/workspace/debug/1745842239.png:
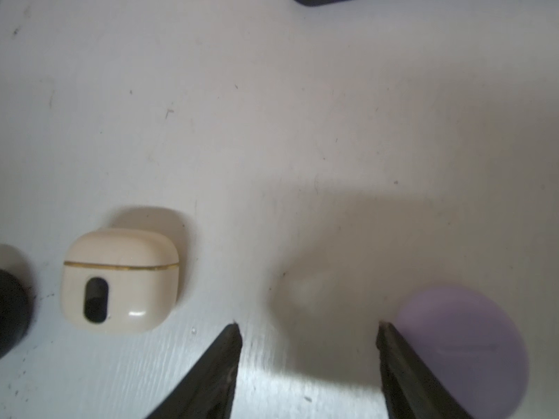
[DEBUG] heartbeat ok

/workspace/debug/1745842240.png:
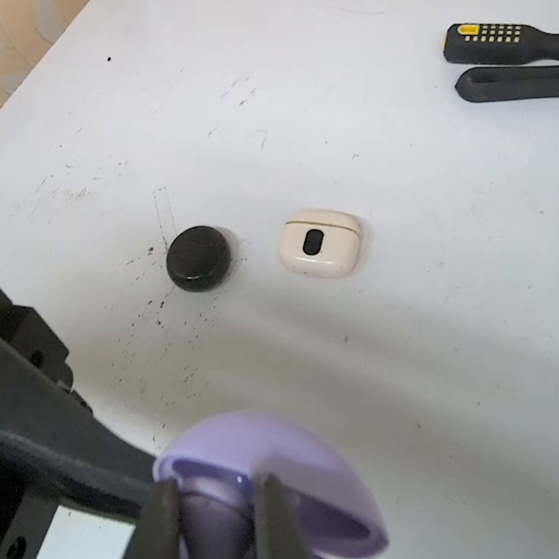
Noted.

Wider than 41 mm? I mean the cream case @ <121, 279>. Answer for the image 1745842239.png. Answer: Yes.
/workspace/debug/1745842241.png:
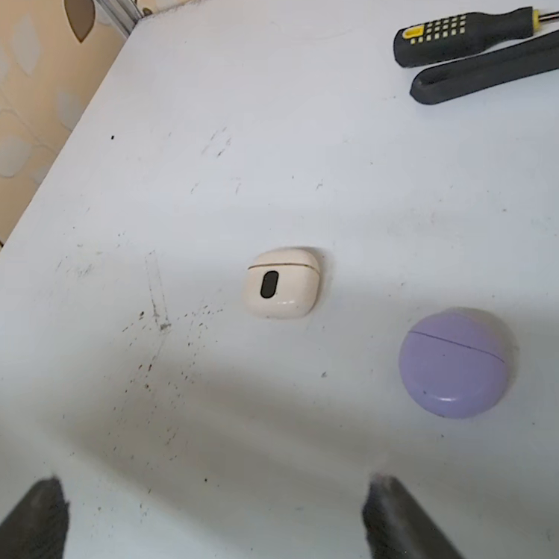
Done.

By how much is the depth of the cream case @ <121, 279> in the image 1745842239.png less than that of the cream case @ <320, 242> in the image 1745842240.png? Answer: 233 mm.
